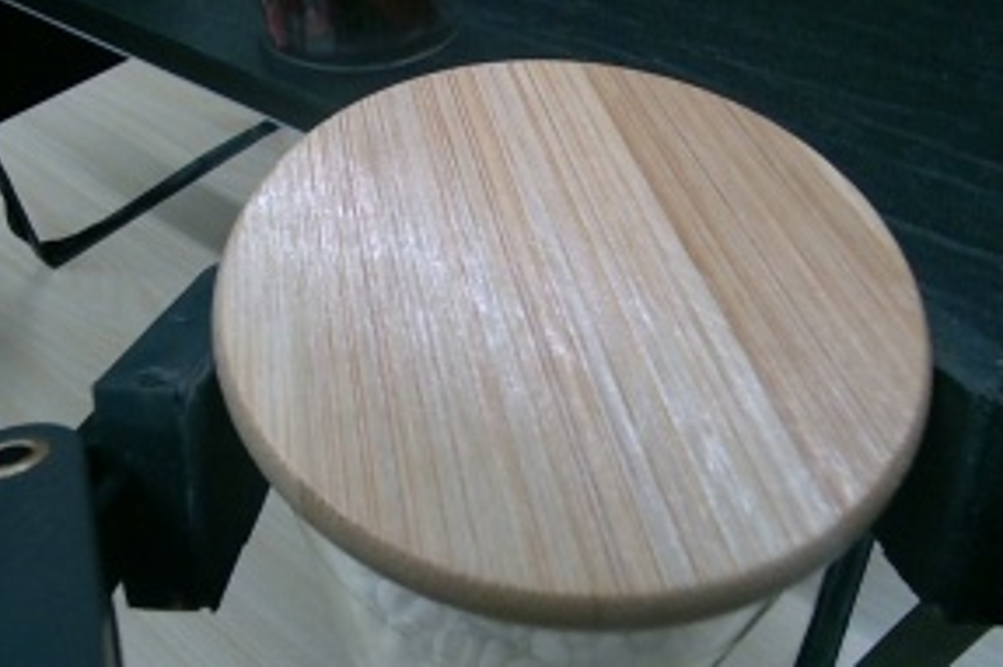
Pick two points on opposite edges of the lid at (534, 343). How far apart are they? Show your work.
True size ~ 6.3 cm
Endpoints: (214, 343), (927, 343)
Size in pixels = 927 - 214 = 713 px
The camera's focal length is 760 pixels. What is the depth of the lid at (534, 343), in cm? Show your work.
Depth = focal length * true size / size in pixels = 760 * 6.3 / 713 = 6.7 cm
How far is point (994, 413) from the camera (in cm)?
6.6
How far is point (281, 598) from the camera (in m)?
0.320
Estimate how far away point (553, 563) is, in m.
0.053
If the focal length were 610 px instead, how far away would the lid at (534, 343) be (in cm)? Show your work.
Depth = focal length * true size / size in pixels = 610 * 6.3 / 713 = 5.4 cm
